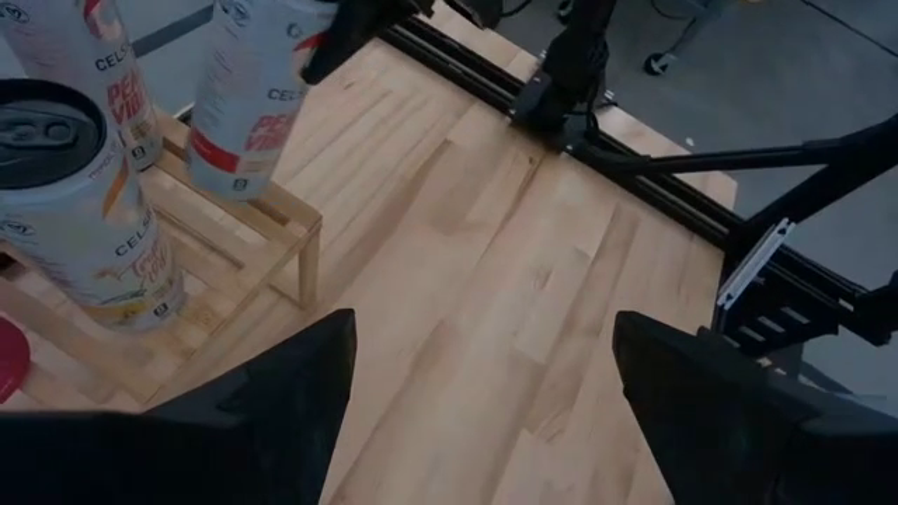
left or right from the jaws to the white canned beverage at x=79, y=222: left
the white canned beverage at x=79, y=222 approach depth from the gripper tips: 8.3 centimeters
